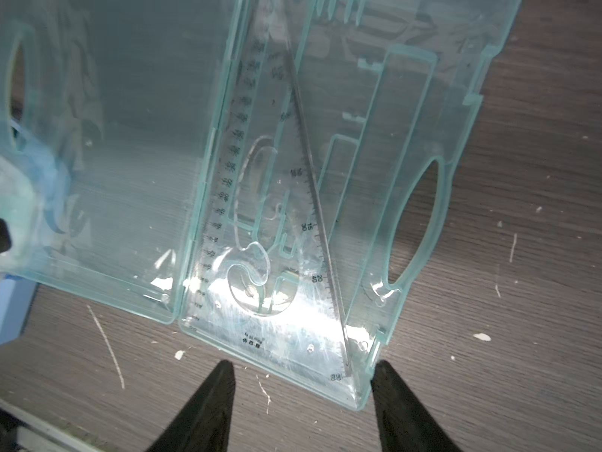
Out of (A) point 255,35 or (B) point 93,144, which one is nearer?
(A) point 255,35

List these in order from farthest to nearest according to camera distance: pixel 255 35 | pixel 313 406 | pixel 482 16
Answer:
pixel 313 406
pixel 255 35
pixel 482 16

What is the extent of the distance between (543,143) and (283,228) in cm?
15.9

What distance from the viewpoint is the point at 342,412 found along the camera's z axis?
188mm

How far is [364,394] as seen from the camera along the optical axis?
0.591ft

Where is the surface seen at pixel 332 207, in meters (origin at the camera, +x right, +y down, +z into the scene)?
(0.021, -0.011, 0.167)

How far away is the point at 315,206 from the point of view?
0.553 feet

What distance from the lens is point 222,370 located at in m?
0.088

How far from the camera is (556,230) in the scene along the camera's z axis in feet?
0.458

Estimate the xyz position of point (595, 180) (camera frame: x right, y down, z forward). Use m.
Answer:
(0.162, -0.023, 0.132)

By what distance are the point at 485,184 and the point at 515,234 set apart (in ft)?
0.111

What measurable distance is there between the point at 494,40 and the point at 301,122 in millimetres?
115

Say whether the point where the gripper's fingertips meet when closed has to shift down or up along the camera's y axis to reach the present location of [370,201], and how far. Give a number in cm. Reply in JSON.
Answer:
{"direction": "up", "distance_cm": 6.6}

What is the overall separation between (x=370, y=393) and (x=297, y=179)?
15.2cm

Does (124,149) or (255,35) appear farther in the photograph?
(124,149)

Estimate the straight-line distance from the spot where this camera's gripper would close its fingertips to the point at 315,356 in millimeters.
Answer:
95

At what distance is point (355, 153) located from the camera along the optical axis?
0.160 m

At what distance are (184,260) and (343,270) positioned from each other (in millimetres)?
124

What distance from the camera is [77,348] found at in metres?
0.243

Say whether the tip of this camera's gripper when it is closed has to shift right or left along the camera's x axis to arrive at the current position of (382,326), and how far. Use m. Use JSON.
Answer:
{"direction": "right", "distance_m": 0.052}

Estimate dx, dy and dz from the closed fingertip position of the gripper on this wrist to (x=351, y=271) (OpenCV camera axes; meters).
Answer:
(0.030, -0.023, 0.077)

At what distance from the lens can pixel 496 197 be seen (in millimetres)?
145

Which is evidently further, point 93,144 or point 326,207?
point 93,144

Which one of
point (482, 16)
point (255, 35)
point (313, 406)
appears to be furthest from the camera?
point (313, 406)

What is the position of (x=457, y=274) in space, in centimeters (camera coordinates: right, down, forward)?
(10.0, 2.9, 15.6)

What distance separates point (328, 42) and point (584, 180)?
6.45 inches

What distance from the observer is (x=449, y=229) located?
0.154 meters
